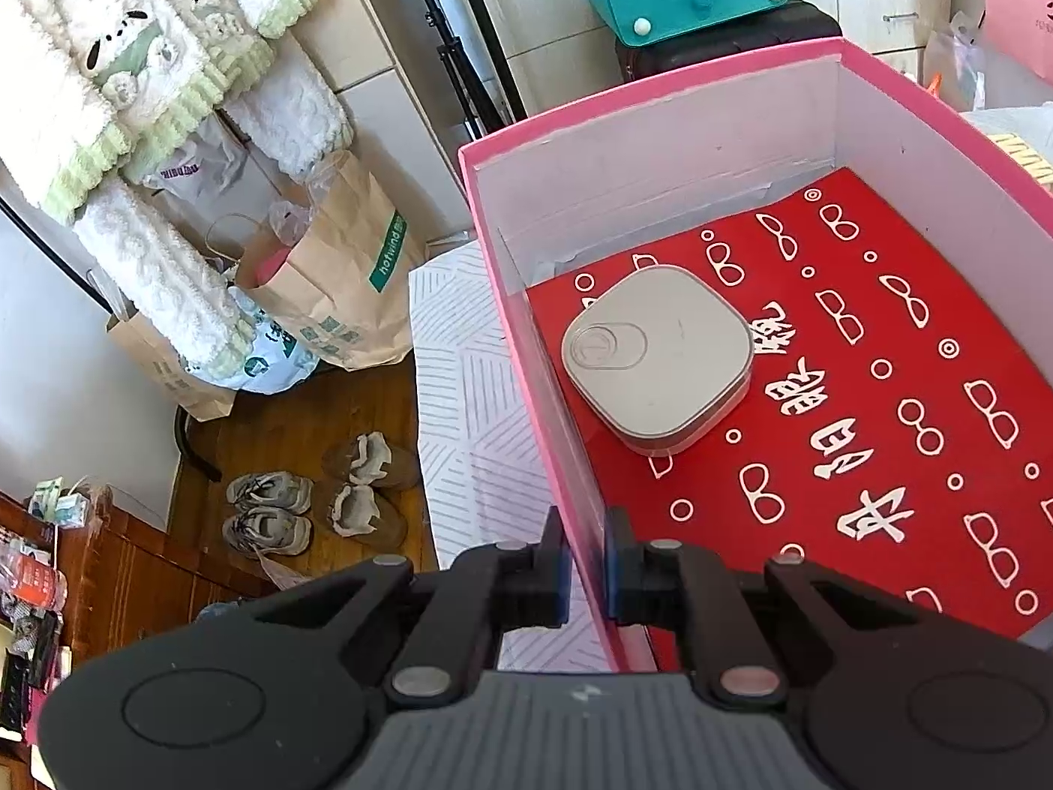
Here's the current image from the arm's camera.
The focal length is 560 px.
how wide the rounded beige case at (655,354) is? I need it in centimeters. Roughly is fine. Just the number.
8
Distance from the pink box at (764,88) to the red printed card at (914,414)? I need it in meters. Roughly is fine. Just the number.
0.17
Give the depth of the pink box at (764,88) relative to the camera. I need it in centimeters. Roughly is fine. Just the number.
24
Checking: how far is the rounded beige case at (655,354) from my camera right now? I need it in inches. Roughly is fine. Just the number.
9
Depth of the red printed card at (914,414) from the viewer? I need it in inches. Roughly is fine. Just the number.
8
